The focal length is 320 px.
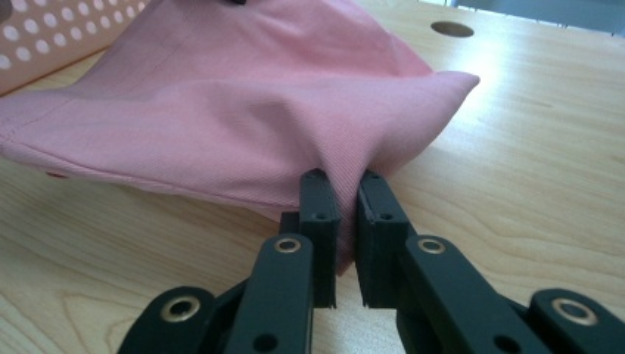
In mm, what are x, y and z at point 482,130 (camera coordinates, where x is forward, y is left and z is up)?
(239, -128, 34)

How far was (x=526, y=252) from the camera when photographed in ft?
0.543

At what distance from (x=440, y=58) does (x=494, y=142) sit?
13.1 cm

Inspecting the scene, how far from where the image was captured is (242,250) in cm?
15.9

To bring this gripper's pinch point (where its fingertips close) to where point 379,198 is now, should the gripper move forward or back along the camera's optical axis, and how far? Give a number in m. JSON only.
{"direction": "back", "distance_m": 0.027}

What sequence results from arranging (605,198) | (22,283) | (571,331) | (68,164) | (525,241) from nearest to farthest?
(571,331) → (68,164) → (22,283) → (525,241) → (605,198)

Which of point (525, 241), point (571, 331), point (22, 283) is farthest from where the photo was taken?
point (525, 241)

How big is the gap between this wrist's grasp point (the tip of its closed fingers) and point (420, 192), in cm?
9.7

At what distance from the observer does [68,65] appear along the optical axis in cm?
27.5

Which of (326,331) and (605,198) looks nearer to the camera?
(326,331)

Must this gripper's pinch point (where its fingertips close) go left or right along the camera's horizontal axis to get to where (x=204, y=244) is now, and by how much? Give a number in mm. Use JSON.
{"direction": "left", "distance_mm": 63}

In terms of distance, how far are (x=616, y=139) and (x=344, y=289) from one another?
0.247 metres

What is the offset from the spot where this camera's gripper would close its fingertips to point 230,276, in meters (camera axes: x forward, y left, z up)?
(0.036, 0.047, -0.040)

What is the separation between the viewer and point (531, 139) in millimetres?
234

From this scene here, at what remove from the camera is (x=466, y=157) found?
0.217 m

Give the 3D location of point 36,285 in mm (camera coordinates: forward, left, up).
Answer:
(141, 122, -48)

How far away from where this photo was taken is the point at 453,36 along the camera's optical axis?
364mm

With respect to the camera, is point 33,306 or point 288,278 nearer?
point 288,278

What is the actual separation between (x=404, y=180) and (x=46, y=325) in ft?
0.617

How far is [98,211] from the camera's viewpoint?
170mm

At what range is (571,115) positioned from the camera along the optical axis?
259 millimetres

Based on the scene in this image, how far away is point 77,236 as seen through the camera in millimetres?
159

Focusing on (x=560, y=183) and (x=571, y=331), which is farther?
(x=560, y=183)

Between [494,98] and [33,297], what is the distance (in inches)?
12.99

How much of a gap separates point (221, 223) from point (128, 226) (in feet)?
0.155

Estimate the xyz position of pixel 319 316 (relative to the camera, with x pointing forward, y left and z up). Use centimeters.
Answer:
(13.8, -0.3, -6.0)

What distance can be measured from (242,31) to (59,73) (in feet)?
0.620
